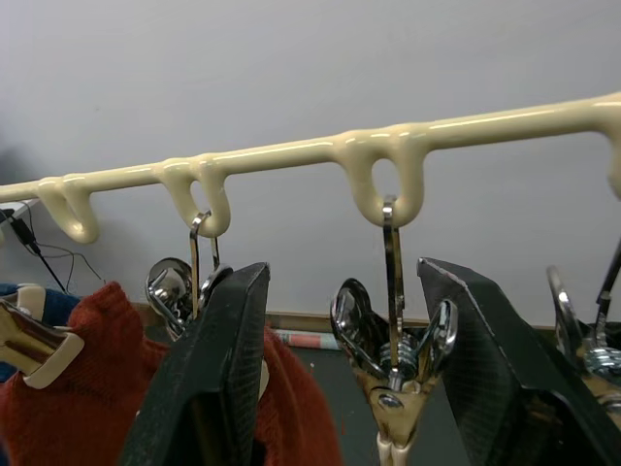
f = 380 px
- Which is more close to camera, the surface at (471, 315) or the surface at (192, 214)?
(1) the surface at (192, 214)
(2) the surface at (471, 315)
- 2
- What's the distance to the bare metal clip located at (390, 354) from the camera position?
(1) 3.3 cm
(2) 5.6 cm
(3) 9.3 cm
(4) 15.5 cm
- 3
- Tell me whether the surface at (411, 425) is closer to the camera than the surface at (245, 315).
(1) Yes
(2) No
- 2
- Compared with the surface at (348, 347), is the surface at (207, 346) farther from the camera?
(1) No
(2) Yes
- 1
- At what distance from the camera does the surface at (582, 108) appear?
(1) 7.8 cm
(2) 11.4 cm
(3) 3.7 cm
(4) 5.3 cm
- 1
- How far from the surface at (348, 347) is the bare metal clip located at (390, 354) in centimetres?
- 1.0 cm.
